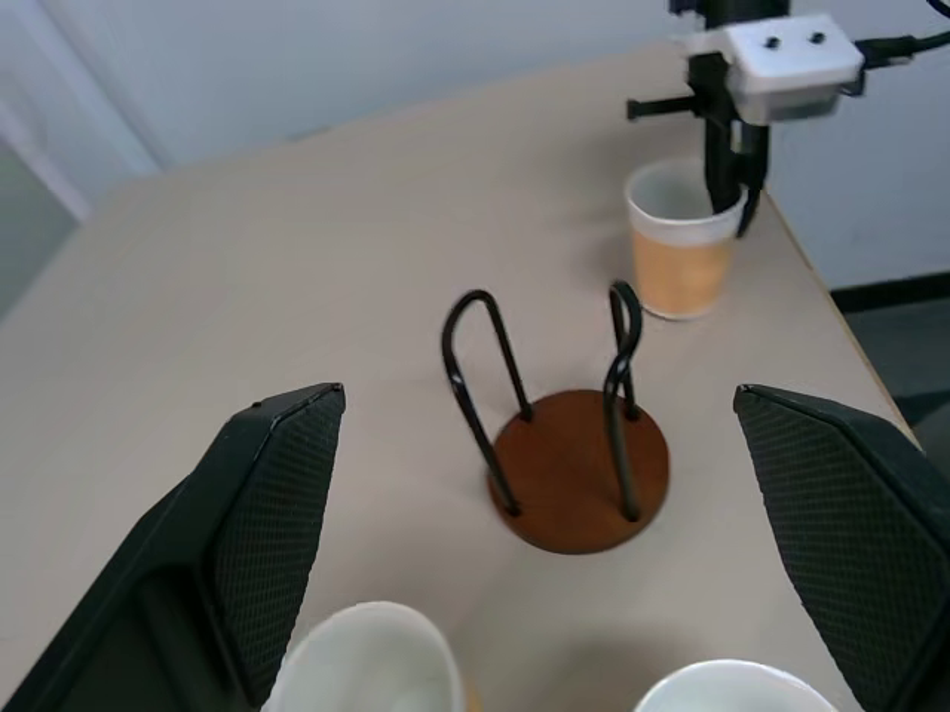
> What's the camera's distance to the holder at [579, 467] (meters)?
Close to 0.331 meters.
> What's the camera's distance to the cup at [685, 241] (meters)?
Close to 0.341 meters.
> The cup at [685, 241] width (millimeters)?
I'd say 59 millimeters.
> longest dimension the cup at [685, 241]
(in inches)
Around 3.9 inches long.
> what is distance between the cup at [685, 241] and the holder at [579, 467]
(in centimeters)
~14.6 centimeters
